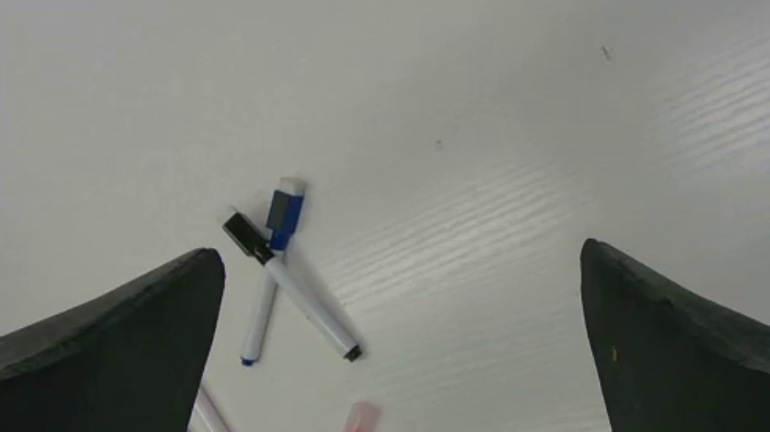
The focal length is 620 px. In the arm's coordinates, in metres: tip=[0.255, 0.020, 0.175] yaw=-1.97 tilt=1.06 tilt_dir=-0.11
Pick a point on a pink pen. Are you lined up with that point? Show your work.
Pink pen: at (363, 413)
Going straight down, the gripper lands at: (563, 254)
Gap right in the picture ≈ -0.110 m
Gap up in the picture ≈ -0.083 m
Picture right, in the arm's axes = (cos(yaw), sin(yaw)) = (cos(-1.97), sin(-1.97)) = (-0.389, -0.921)
Picture up, in the arm's axes = (-sin(yaw), cos(yaw)) = (0.921, -0.389)
Move = gap right × picture right + gap up × picture up = -0.110 × (-0.389, -0.921) + (-0.083) × (0.921, -0.389) = (-0.034, 0.134) m
Goal = tip + move = (0.255, 0.020) + (-0.034, 0.134) = (0.221, 0.154) m
Distance to move = √((-0.034)² + 0.134²) = 0.138 m
Lined up (within 0.02 m)? 0.138 ≥ 0.02, so no
